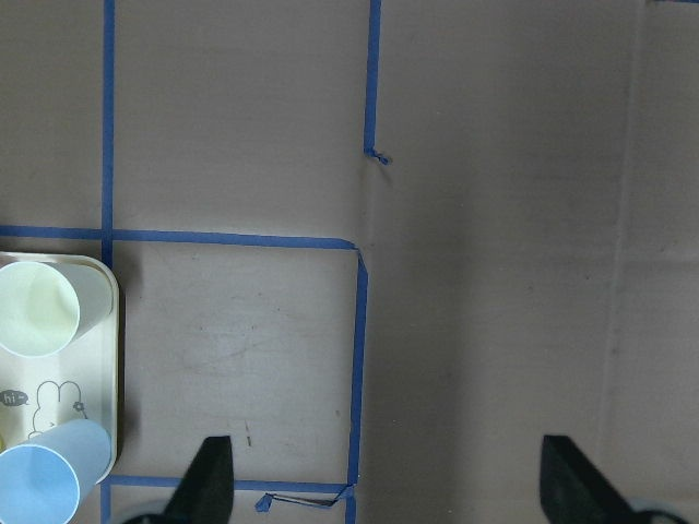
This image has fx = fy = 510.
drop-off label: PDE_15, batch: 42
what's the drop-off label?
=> PDE_15
Is distance camera to the pale green cup located at column 38, row 309 smaller than 110 centimeters?
=> Yes
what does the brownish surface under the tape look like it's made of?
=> cardboard
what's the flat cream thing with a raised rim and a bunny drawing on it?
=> it's a tray.
Find the distance between point column 572, row 284 and the camera.
=> 48.0 centimeters
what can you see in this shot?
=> two cups, a tray, blue tape, cardboard, gripper fingers
Give the depth of point column 566, row 91 relative to the camera.
=> 46.5 centimeters
